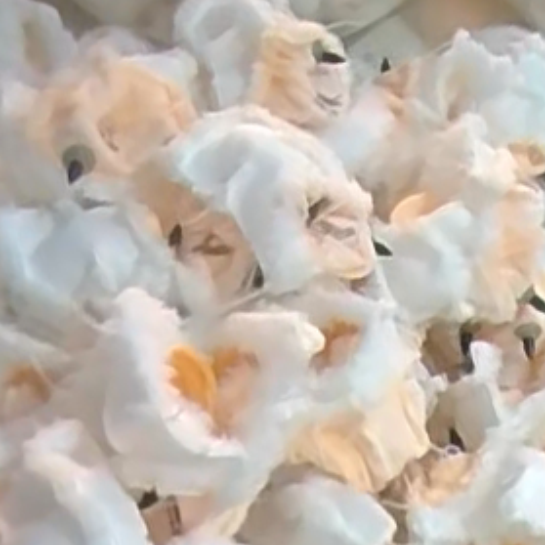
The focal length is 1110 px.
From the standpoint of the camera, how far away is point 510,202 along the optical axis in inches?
12.98

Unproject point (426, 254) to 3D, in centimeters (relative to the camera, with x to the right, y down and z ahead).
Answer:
(4.7, -0.5, 33.2)

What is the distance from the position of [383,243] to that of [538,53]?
10.9 centimetres

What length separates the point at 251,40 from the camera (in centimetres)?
35.0

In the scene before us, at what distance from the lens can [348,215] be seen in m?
0.318

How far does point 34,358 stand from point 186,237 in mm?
52

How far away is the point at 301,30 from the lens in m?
0.346

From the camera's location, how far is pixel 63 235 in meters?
0.313

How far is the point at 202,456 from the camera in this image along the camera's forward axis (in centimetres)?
25.9

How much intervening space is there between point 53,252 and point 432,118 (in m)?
0.142

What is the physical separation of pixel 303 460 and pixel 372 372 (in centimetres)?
3.1

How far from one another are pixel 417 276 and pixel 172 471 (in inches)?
4.29

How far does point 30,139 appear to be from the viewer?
31.7 centimetres

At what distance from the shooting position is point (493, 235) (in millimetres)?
332

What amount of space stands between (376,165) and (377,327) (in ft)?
0.243

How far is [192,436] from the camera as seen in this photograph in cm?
25.8

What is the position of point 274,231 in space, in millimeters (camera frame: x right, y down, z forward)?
(1, -11, 297)

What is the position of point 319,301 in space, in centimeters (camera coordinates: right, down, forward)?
(1.3, 0.8, 31.4)
